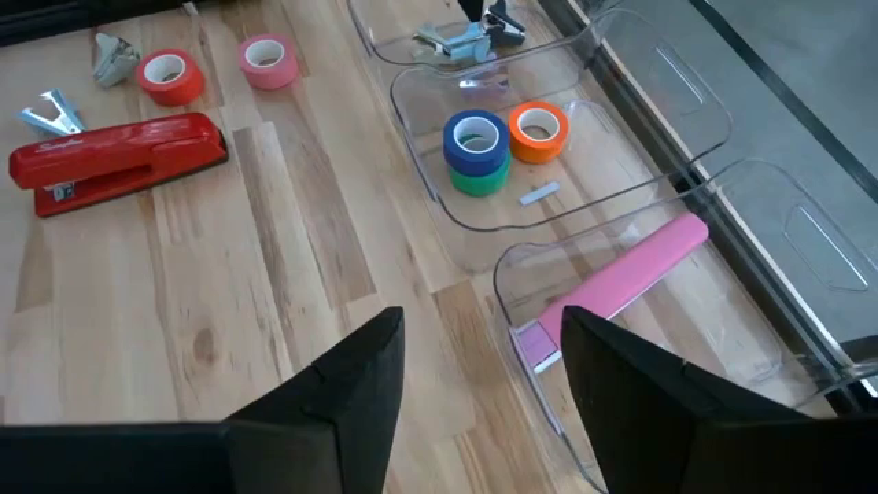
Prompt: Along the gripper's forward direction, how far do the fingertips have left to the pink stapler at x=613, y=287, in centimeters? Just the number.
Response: 20.8

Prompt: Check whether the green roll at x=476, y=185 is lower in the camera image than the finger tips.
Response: No

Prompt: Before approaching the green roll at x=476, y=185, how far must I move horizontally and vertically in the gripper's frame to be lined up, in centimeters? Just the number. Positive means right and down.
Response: [2.0, 4.1]

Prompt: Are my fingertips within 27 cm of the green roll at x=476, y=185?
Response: No

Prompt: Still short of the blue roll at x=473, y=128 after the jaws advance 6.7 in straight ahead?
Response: Yes

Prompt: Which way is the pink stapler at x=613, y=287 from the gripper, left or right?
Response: right

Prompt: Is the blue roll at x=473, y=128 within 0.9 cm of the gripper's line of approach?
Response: No

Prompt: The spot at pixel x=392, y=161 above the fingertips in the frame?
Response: Yes

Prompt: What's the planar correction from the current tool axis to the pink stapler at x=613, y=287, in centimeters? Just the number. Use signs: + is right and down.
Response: [11.6, 9.0]

